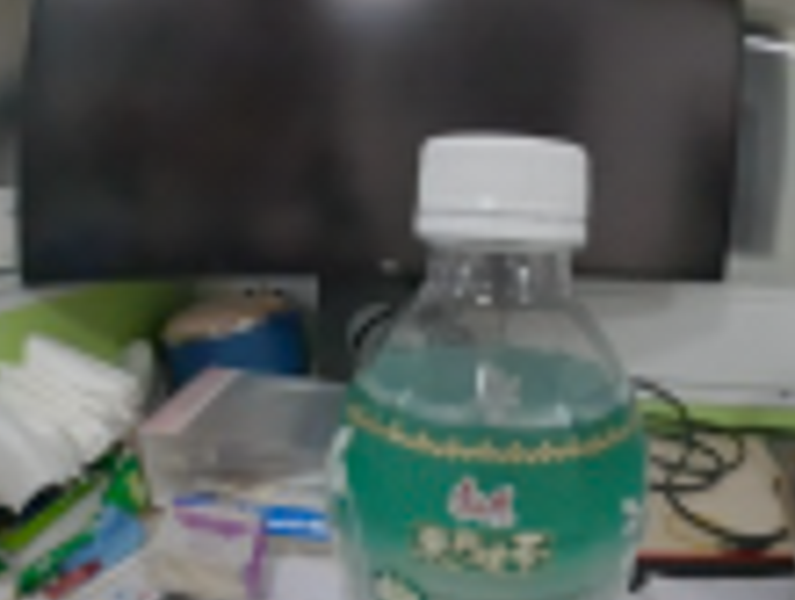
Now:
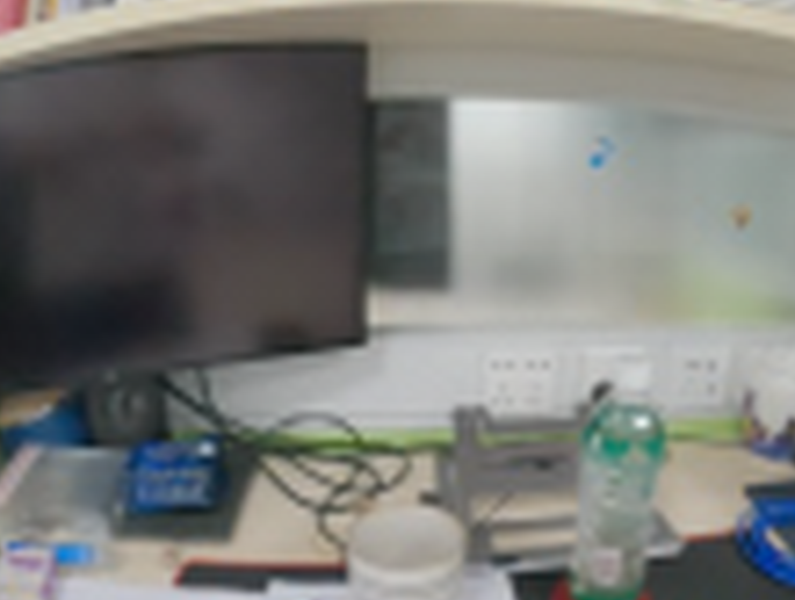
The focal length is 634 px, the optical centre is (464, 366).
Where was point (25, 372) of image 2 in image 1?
[248, 244]
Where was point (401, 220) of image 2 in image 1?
[747, 146]
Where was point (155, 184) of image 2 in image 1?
[494, 15]
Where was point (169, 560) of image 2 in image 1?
hidden
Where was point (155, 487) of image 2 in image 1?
hidden
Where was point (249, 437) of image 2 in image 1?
hidden
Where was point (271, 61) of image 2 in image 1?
out of view
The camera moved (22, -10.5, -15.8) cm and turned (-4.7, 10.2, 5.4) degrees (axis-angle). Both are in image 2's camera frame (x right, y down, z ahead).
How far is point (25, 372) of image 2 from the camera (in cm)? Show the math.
Same point in image 1: (248, 244)
Lens distortion: too large to triangulate
Depth by eye ≈ 53.0 cm
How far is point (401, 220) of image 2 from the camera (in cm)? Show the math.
Same point in image 1: (747, 146)
Lens distortion: too large to triangulate
Depth by eye ≈ 70.5 cm
